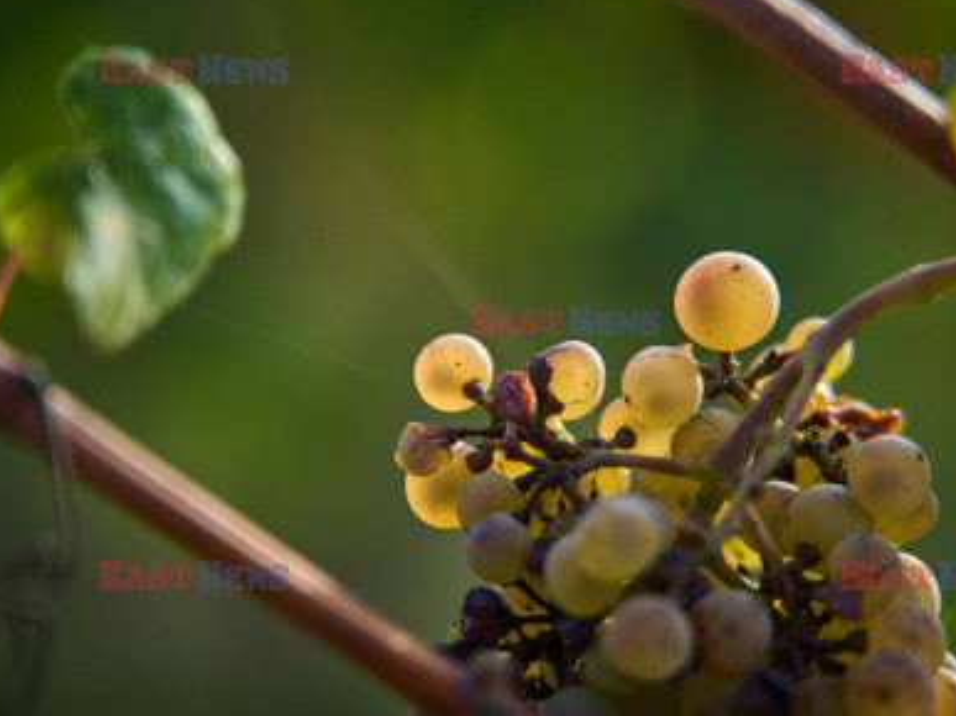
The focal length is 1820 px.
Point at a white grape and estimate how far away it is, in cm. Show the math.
Pixel: (727, 302)
Opposite edges: (675, 307), (779, 297)
Apparent size = √((779 − 675)² + (307 − 297)²) = 104 px
Real size ≈ 1.5 cm
Distance = focal length × real size / apparent size = 1820 × 1.5 / 104 = 26.2 cm
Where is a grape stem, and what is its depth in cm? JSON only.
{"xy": [828, 344], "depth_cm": 22.5}
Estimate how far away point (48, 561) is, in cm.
18.8
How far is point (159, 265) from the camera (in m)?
0.207
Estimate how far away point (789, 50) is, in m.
0.232
